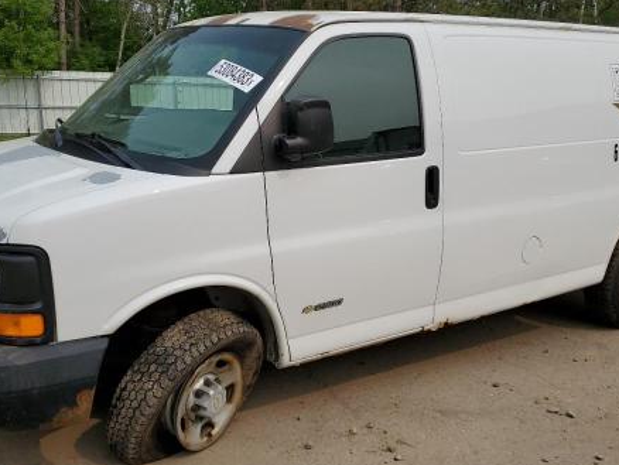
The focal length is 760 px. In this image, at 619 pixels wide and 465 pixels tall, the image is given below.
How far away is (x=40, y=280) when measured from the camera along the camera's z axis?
3077 millimetres

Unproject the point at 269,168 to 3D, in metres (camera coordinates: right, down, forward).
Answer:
(-0.19, -0.30, 3.63)

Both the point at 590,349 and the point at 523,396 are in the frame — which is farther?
the point at 590,349

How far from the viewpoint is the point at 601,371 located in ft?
16.7

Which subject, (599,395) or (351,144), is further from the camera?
(599,395)

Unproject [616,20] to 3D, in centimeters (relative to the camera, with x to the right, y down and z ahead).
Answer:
(1797, -1238, 4495)

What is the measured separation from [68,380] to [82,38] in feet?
102

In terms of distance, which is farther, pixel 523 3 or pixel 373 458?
pixel 523 3

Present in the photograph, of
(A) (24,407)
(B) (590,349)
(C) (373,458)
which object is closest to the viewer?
(A) (24,407)

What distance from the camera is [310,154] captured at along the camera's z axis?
12.0 feet

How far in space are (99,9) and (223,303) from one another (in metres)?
30.8

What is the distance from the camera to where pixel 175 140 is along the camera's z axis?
3.67 meters

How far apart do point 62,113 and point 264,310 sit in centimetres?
1982

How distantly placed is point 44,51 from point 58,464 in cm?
1890

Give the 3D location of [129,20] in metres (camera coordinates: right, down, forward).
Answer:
(-7.27, -8.55, 31.08)

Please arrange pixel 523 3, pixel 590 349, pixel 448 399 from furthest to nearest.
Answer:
1. pixel 523 3
2. pixel 590 349
3. pixel 448 399

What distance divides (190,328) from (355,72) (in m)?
1.57

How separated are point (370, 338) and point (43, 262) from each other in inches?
73.3

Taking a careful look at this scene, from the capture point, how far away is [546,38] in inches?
192

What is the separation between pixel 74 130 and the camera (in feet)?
14.0

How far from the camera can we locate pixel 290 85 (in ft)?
12.2

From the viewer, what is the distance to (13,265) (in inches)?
120

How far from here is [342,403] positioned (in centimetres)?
445
